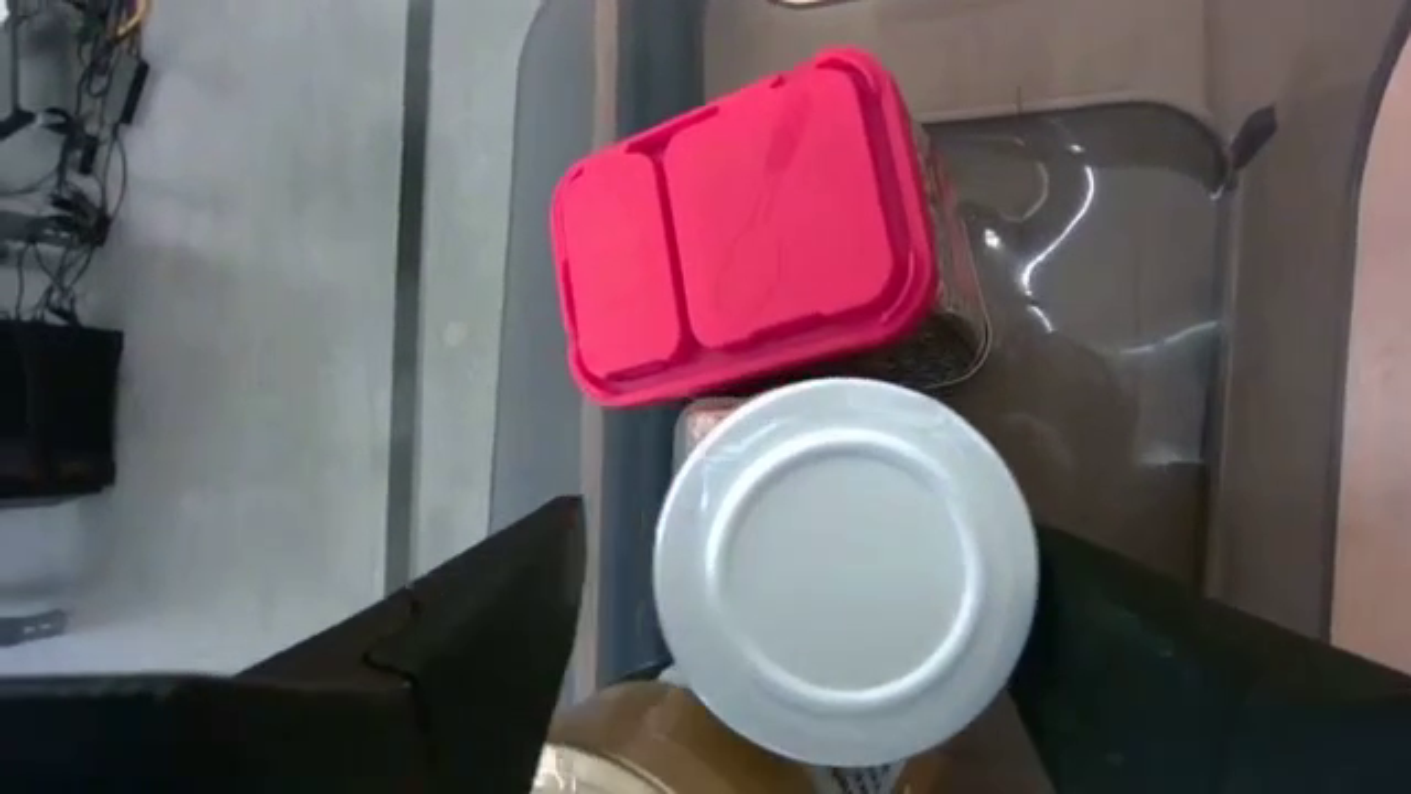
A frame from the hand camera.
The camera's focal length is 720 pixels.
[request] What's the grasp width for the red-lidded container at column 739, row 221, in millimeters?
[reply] 45 mm
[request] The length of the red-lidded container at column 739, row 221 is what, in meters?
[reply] 0.063 m
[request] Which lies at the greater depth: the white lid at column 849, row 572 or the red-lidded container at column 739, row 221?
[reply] the red-lidded container
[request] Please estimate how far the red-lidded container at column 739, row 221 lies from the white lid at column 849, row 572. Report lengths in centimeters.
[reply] 5.8 cm
